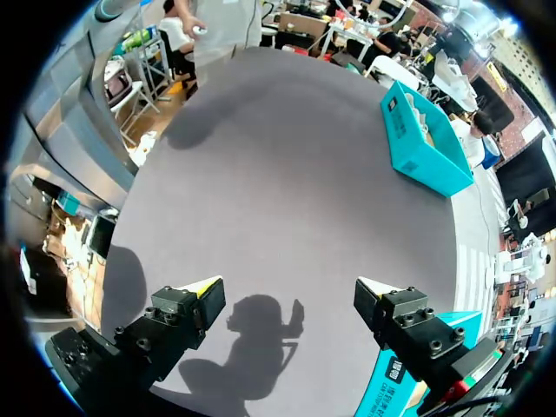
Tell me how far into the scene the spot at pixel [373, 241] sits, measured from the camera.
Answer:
I'd estimate 0.376 m.
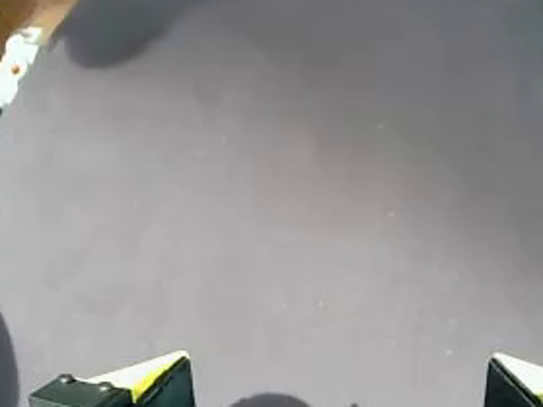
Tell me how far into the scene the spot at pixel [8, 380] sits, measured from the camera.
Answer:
I'd estimate 0.290 m.
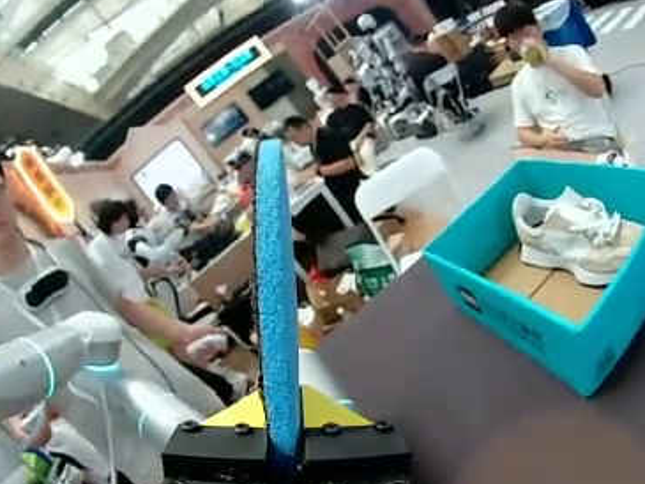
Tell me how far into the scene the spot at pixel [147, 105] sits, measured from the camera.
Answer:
I'd estimate 6.809 m.
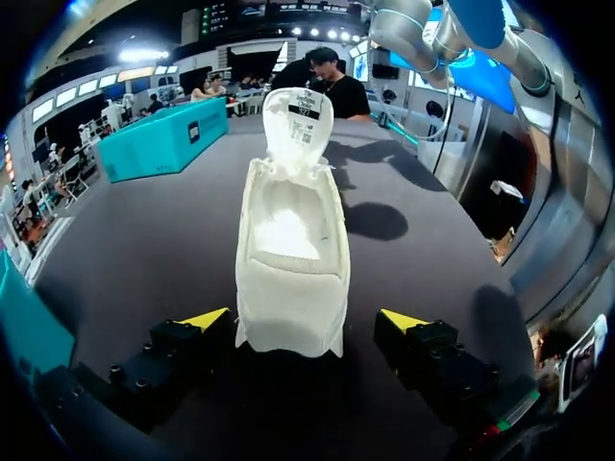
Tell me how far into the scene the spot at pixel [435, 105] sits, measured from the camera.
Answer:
I'd estimate 2.452 m.
